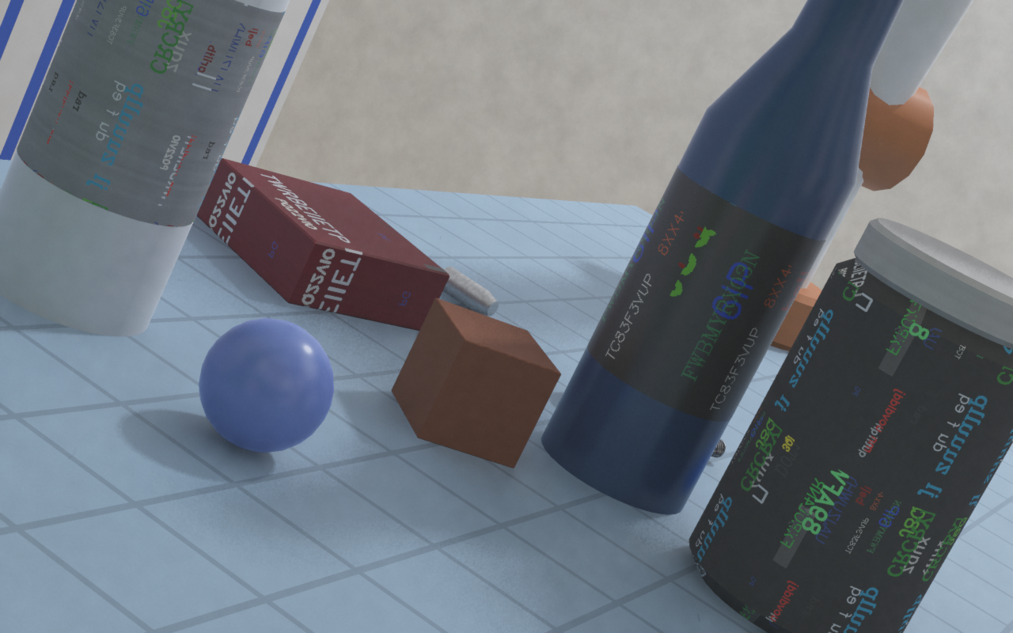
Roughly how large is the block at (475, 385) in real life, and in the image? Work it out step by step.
Actual size ≈ 5.3 cm
Edges: (408, 353), (540, 416)
Size in the image = √((540 − 408)² + (416 − 353)²) = 146 px
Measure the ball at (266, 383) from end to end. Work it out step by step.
Actual size ≈ 3.9 cm
Edges: (266, 318), (266, 452)
Size in the image = 452 − 318 = 134 px
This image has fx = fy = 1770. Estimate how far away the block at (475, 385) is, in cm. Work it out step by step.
Distance from the camera = focal length × actual size ÷ size in the image = 1770 × 5.3 ÷ 146 = 64.3 cm
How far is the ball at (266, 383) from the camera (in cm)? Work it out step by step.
Distance from the camera = focal length × actual size ÷ size in the image = 1770 × 3.9 ÷ 134 = 51.5 cm
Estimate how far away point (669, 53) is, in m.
3.062
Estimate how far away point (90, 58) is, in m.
0.537
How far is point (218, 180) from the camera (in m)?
0.730
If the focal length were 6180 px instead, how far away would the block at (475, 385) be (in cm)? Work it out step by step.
Distance from the camera = focal length × actual size ÷ size in the image = 6180 × 5.3 ÷ 146 = 224.3 cm
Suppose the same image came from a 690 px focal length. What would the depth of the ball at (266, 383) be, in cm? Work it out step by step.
Distance from the camera = focal length × actual size ÷ size in the image = 690 × 3.9 ÷ 134 = 20.1 cm
